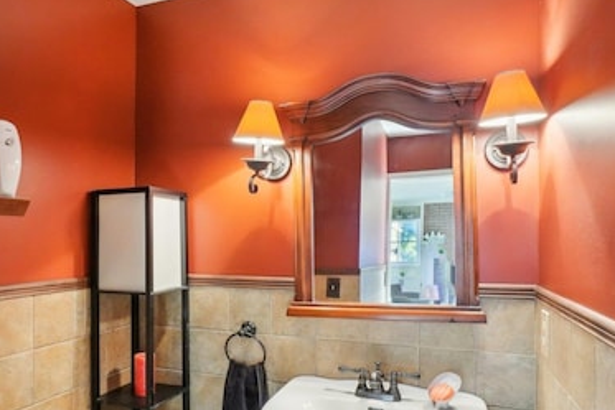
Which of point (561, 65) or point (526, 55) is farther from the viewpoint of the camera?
point (526, 55)

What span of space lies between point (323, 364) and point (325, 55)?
128cm

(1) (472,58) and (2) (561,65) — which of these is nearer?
(2) (561,65)

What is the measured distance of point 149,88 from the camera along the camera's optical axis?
6.84 feet

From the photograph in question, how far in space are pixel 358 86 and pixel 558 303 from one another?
1.01m

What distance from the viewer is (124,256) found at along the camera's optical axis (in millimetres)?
1685

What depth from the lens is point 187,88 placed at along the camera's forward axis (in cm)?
204

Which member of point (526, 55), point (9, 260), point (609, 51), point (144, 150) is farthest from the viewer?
point (144, 150)

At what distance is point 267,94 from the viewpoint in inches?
76.6

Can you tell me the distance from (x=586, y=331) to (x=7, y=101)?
1838mm

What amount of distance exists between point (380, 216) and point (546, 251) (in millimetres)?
562

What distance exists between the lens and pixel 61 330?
5.13 feet

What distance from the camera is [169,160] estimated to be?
2.03 meters

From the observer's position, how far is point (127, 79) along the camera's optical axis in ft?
6.72

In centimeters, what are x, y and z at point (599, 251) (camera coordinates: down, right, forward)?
(11, 66, 108)

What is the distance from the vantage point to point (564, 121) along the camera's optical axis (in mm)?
1395

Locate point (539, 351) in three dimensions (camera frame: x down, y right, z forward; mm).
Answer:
(505, 780, 1554)

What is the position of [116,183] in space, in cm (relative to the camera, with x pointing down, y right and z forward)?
(-9, -87, 192)

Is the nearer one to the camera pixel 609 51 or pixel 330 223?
pixel 609 51

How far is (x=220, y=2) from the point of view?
2.03m

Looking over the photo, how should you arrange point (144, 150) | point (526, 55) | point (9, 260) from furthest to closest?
1. point (144, 150)
2. point (526, 55)
3. point (9, 260)

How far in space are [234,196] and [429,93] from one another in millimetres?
880

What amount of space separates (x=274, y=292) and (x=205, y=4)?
53.0 inches
